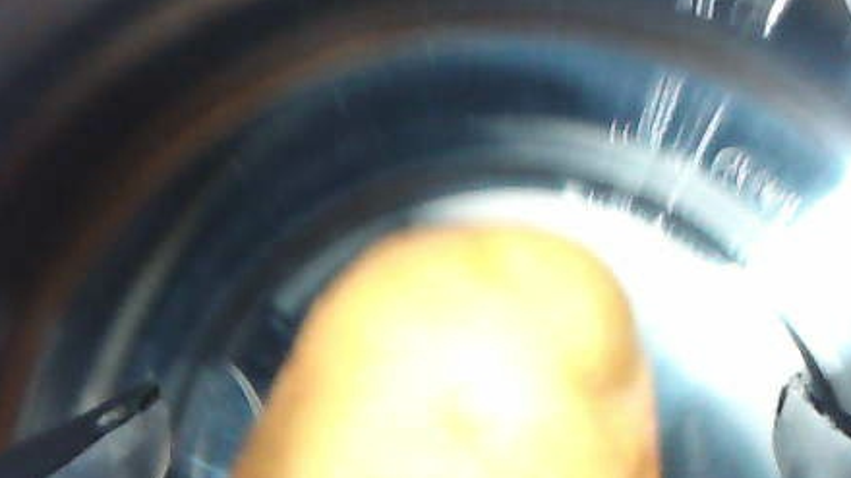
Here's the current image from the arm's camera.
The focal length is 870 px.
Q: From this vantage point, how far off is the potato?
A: 4 inches
